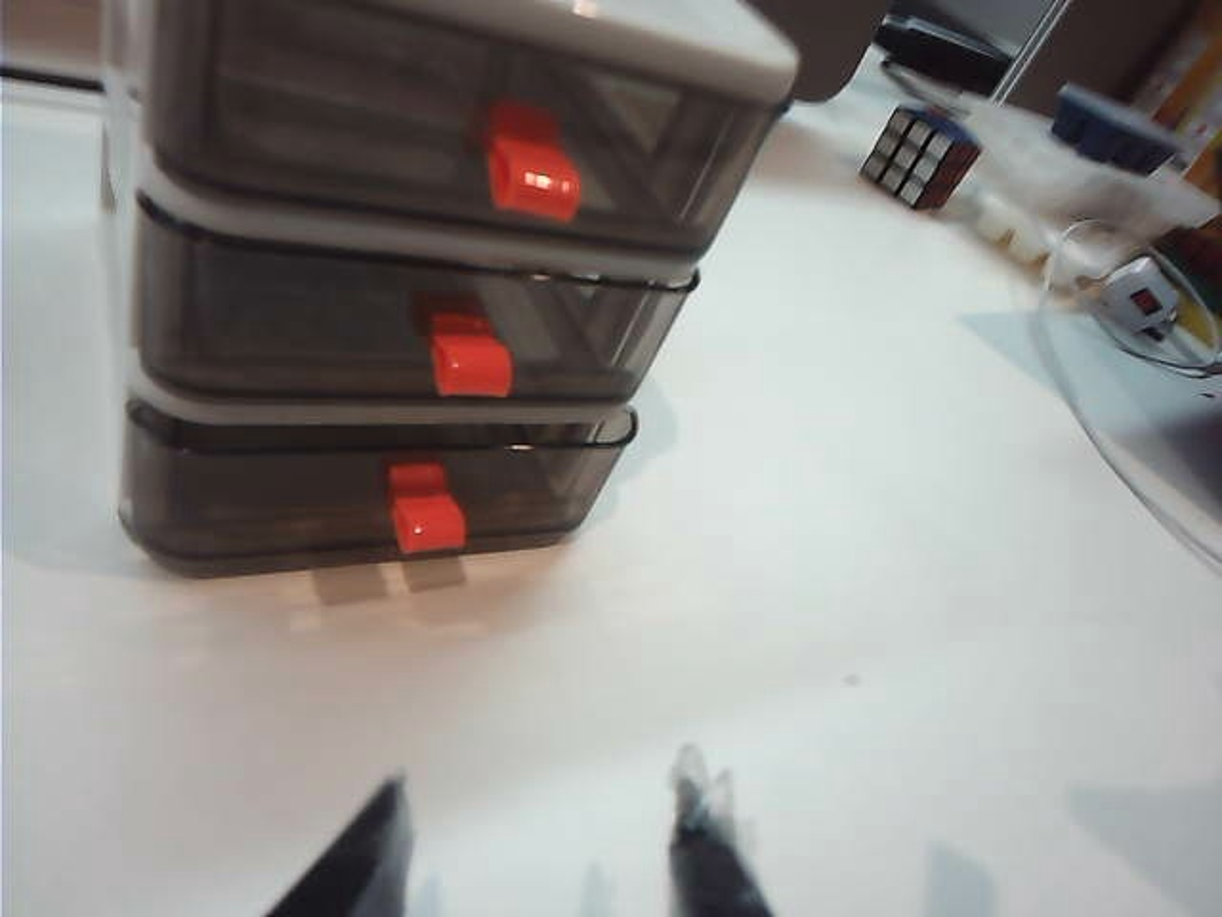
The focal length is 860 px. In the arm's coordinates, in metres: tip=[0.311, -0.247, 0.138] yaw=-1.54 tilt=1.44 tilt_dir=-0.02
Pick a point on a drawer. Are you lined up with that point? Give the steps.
Drawer: pixel (411, 268)
Spot straight below the gripper: below the image
Error right in the image ≈ -0.039 m
Error up in the image ≈ 0.127 m
Image right, in the arm's axes = (cos(yaw), sin(yaw)) = (cos(-1.54), sin(-1.54)) = (0.031, -1.000)
Image up, in the arm's axes = (-sin(yaw), cos(yaw)) = (1.000, 0.031)
Move = error right × image right + error up × image up = -0.039 × (0.031, -1.000) + 0.127 × (1.000, 0.031) = (0.126, 0.043) m
Target = tip + move = (0.311, -0.247) + (0.126, 0.043) = (0.437, -0.204) m
Length of the move = √(0.126² + 0.043²) = 0.133 m
Lined up (within 0.02 m)? 0.133 ≥ 0.02, so no
